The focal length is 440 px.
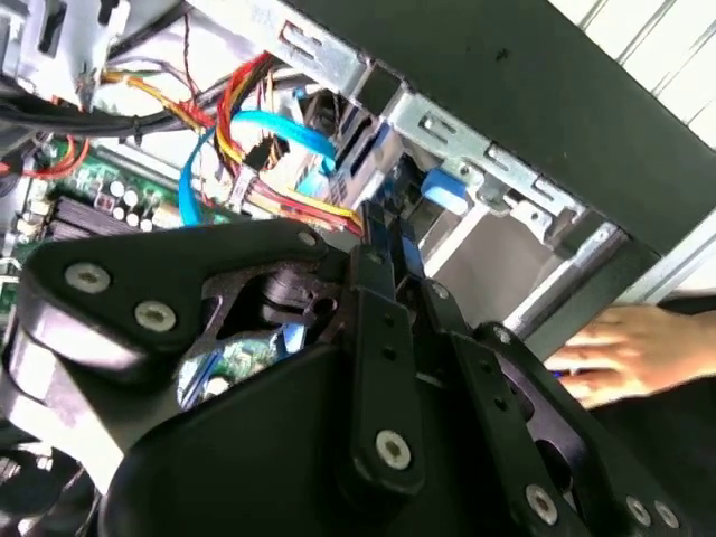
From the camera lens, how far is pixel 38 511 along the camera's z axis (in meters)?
0.31

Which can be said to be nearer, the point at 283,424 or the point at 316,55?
the point at 283,424

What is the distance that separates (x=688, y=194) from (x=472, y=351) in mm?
113

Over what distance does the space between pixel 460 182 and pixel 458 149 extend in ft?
0.07

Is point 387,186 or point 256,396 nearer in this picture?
point 256,396

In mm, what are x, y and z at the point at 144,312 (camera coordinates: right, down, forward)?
(-33, 7, 68)

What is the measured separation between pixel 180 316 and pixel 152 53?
248mm

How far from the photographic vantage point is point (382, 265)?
4.80 inches

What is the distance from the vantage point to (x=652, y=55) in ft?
0.97

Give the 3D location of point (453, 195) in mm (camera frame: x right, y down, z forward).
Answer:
(34, -25, 155)

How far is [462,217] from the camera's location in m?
0.17

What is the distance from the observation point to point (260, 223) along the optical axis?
0.343 feet

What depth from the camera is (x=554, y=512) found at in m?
0.07

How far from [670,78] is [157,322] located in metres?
0.37

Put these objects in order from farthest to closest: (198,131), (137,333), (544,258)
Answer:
1. (198,131)
2. (544,258)
3. (137,333)

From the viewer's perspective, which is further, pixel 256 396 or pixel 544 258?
pixel 544 258

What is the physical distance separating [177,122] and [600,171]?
0.660ft

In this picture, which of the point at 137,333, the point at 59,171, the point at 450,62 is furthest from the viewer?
the point at 59,171

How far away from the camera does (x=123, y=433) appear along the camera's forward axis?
6.2 centimetres

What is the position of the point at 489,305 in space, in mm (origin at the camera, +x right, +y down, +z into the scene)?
(65, 19, 215)

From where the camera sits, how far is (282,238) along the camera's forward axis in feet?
0.34

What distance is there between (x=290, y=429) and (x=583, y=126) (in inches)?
4.81

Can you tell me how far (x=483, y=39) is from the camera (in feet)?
0.38
